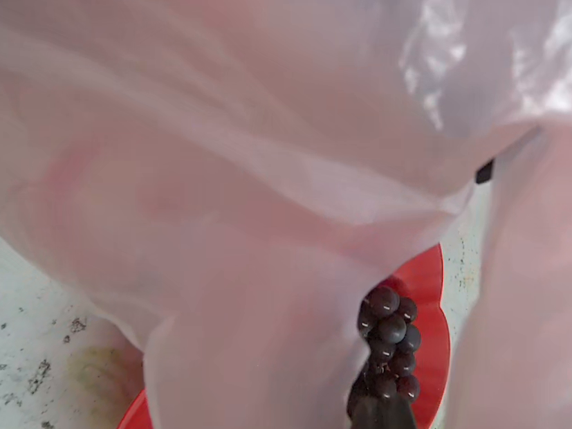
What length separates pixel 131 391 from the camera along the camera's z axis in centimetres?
25.7

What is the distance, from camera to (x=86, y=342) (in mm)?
241

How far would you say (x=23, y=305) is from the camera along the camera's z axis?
223 mm

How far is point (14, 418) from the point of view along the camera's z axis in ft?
0.748

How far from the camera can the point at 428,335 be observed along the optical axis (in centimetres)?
34.6

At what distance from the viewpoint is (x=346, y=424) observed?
0.411ft

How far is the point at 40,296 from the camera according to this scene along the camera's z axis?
0.743 ft
